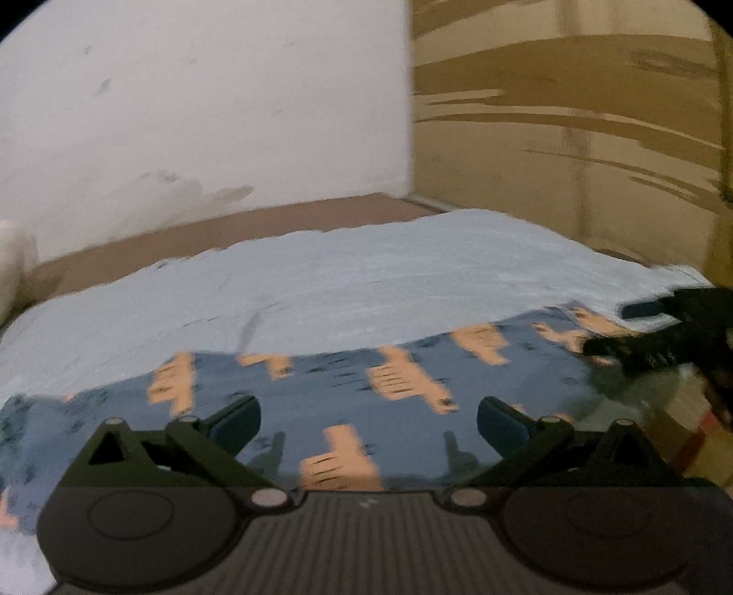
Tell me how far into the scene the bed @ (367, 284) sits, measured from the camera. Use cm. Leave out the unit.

45.4

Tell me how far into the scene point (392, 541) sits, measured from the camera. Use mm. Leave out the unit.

43

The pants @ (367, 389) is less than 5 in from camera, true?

no

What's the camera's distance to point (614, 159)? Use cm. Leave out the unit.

57.8

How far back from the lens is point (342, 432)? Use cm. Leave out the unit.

22.3

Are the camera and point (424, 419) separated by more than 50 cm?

no

